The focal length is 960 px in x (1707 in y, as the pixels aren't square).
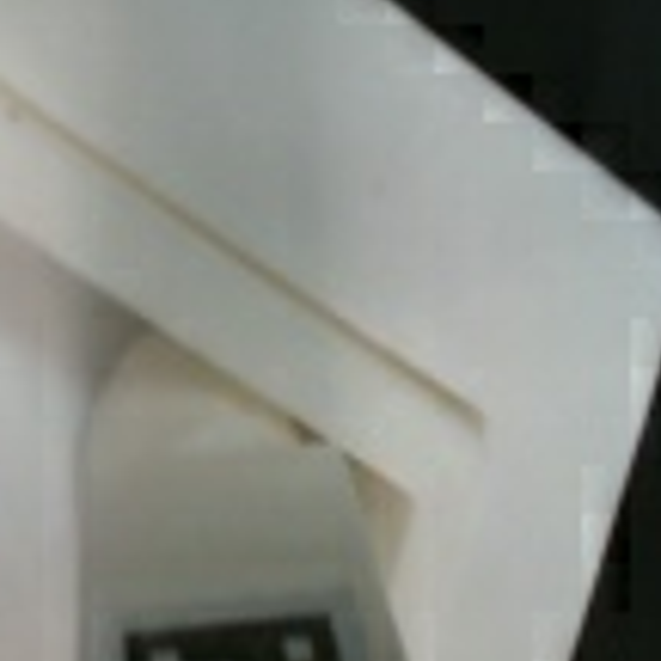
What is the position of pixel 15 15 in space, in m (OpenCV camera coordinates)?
(-0.033, -0.019, 0.100)

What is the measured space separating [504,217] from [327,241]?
0.86 inches

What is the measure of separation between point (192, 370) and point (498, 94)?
0.137ft

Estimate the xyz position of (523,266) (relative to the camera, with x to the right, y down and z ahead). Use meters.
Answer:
(0.023, -0.004, 0.122)

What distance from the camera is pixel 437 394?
122mm

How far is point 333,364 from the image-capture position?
0.118m

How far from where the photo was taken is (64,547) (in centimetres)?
13.9

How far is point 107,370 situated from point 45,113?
1.44 inches

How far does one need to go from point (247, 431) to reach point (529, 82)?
5.5 cm

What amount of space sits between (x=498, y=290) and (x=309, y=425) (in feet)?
0.081

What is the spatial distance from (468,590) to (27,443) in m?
0.062

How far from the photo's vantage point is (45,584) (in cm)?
13.9

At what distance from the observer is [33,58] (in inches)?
3.99

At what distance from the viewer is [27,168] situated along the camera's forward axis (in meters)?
0.104

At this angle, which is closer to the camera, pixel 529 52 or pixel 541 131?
pixel 541 131

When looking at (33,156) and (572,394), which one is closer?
(33,156)

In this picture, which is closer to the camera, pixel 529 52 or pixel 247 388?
pixel 247 388

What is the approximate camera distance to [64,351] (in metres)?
0.134

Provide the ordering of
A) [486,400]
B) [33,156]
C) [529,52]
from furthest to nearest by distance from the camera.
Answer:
[529,52], [486,400], [33,156]

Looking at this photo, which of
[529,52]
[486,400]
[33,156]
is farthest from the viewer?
[529,52]

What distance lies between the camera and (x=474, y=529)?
0.127m

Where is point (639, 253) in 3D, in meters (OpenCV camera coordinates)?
(0.038, -0.005, 0.127)

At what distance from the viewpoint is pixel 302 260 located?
0.374ft
